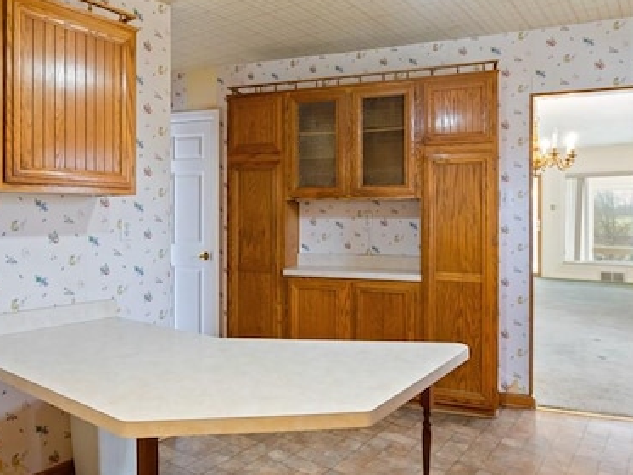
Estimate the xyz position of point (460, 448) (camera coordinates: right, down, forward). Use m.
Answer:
(0.77, 1.14, 3.01)

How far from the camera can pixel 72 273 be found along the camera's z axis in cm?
256

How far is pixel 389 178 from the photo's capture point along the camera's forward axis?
3.68 m

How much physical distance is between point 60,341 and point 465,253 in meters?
2.43

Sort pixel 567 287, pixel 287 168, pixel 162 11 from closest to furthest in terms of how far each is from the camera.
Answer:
1. pixel 162 11
2. pixel 287 168
3. pixel 567 287

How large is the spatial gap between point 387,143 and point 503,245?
1025 mm

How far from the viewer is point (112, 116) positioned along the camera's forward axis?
233 cm

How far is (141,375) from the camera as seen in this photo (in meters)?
1.63

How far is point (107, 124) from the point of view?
231cm

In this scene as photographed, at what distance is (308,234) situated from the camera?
430 cm

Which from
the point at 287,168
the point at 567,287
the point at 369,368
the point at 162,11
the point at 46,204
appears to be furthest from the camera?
the point at 567,287

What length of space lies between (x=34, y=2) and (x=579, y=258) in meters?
10.3

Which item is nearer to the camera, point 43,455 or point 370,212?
point 43,455

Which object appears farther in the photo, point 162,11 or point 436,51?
point 436,51

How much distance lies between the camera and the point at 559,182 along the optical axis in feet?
33.6

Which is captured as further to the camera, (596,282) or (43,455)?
(596,282)

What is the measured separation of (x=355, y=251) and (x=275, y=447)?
66.1 inches

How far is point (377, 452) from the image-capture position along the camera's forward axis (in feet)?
9.63

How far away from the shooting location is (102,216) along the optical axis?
271 centimetres

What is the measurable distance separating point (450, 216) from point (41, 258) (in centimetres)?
240

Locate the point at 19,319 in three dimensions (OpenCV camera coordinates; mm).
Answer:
(-1311, 363, 2296)

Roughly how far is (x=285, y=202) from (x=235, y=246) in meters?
0.52

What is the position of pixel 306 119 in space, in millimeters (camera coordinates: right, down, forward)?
(-84, -838, 3850)
